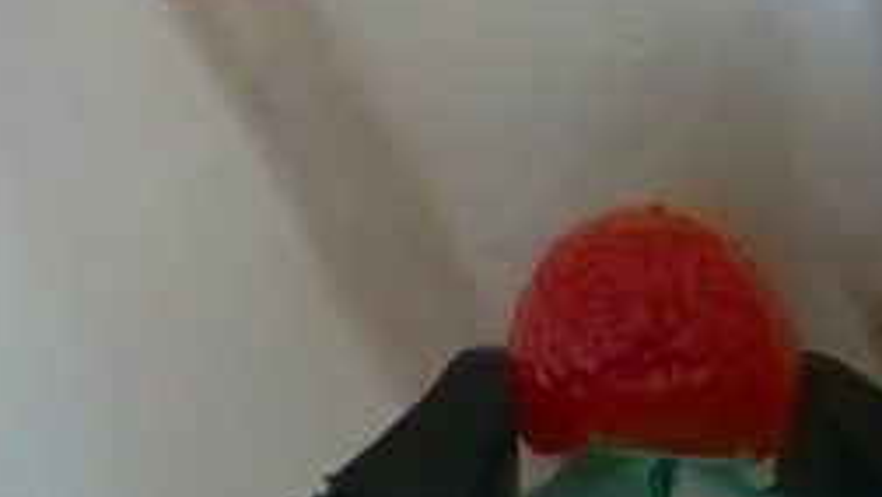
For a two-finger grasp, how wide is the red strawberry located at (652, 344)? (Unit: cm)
2.4 centimeters

